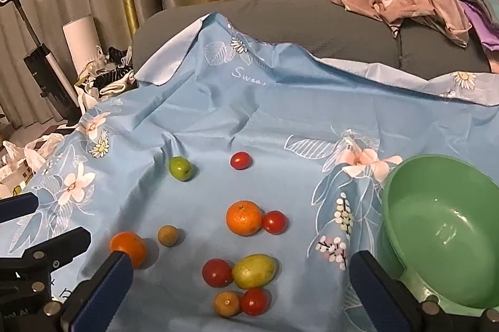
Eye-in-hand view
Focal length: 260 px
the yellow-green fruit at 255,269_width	4.4 cm
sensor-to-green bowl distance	24.8 cm
